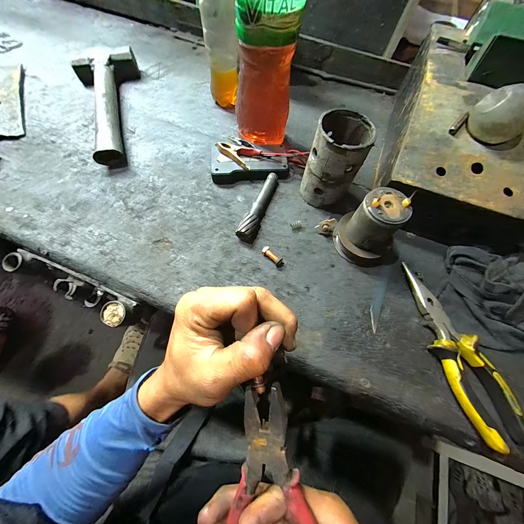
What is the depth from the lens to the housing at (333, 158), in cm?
31.7
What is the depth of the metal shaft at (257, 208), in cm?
33.8
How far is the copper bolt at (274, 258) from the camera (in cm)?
30.9
